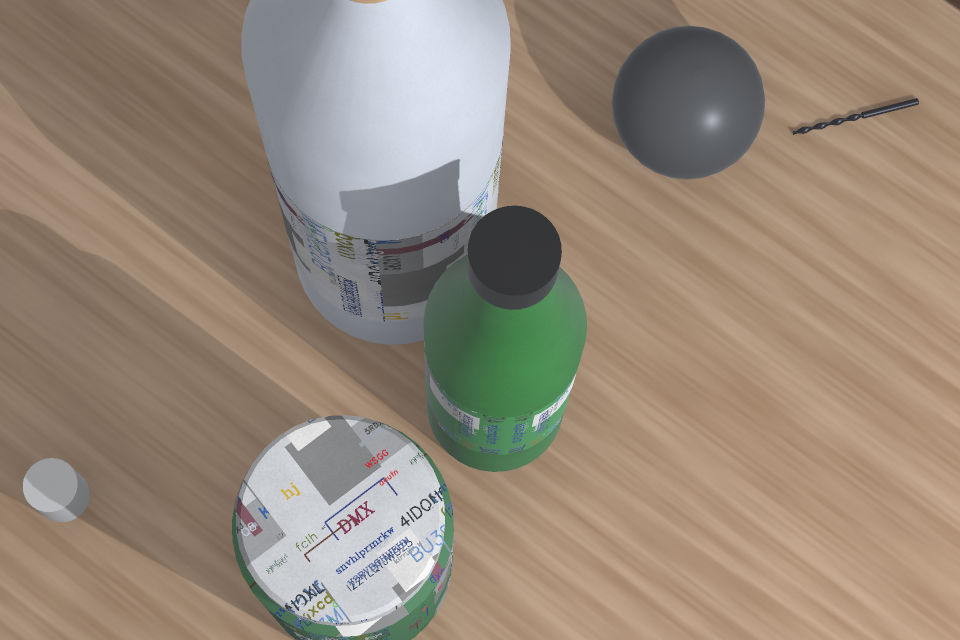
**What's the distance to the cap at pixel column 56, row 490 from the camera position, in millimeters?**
780 millimetres

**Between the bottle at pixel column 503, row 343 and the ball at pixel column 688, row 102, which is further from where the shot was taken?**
the ball

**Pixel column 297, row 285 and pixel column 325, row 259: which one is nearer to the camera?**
pixel column 325, row 259

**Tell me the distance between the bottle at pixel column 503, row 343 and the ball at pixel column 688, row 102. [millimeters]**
191 millimetres

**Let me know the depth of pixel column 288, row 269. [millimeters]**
836 millimetres

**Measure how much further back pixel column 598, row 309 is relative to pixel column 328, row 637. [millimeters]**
135 millimetres

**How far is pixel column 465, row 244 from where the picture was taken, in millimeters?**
725 millimetres

